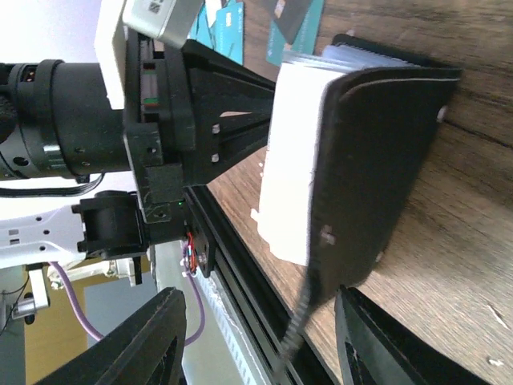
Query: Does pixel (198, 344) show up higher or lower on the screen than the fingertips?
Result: lower
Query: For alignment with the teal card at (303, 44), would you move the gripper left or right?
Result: right
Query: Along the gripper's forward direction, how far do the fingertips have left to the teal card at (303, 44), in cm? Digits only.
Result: 14.0
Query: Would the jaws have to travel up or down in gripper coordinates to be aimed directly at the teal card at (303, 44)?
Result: up
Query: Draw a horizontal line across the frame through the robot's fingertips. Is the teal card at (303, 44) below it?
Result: no
